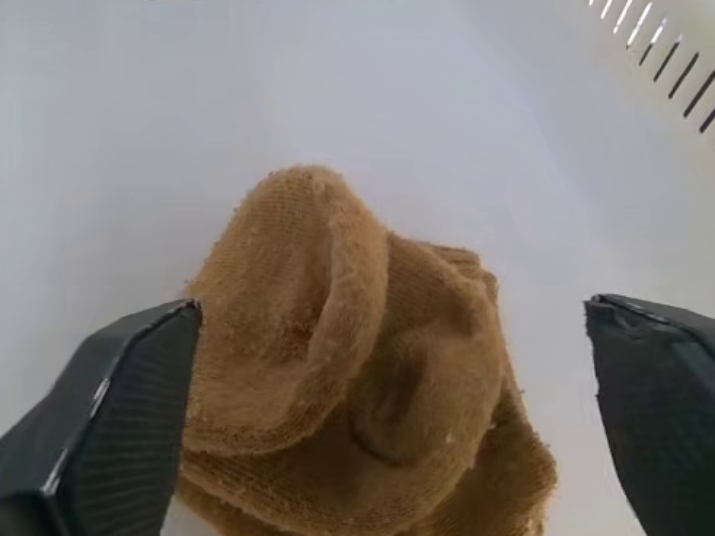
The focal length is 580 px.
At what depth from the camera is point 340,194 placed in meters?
0.12

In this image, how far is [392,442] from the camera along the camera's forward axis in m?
0.12

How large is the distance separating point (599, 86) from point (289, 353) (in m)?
0.18

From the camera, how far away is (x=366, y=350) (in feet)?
0.37

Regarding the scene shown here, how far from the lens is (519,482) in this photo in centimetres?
12.1

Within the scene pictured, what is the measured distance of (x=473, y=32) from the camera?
257mm

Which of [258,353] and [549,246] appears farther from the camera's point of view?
[549,246]

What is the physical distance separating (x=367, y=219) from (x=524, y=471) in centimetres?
6.3

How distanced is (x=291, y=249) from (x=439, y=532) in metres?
0.07

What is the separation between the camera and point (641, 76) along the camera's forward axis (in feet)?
0.78

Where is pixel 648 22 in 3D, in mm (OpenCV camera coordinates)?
(119, -100, 235)

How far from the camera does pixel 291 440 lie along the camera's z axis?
0.356ft

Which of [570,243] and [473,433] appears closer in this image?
[473,433]

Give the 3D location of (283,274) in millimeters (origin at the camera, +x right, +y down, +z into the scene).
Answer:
(-18, 2, 136)

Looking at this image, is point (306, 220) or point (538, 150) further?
point (538, 150)

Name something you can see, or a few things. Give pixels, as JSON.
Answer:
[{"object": "yellow sock", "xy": [370, 393]}]

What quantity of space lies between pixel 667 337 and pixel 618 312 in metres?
0.01

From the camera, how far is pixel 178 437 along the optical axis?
0.286 ft
